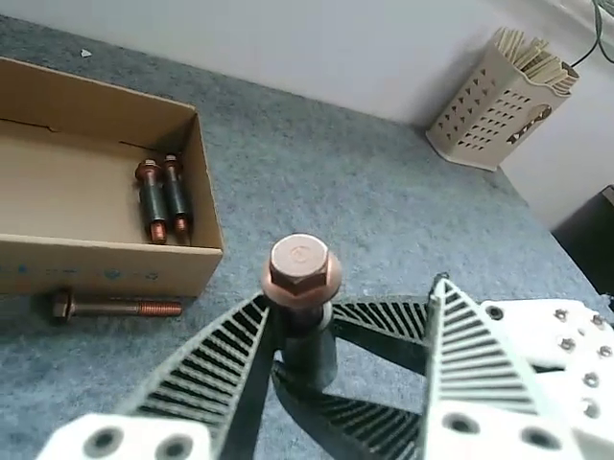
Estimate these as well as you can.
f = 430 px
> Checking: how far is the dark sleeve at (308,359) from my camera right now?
approximately 12.7 cm
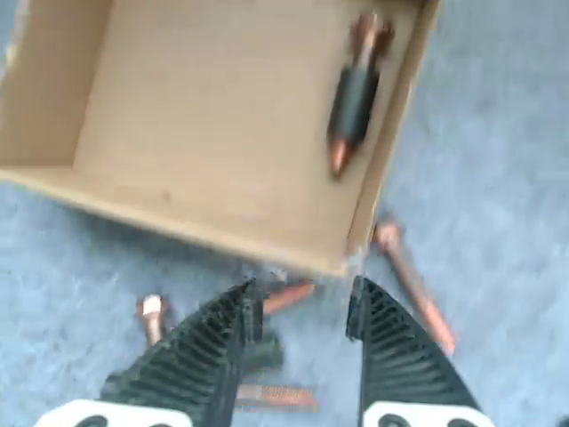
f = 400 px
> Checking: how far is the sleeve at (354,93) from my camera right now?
approximately 17.7 cm
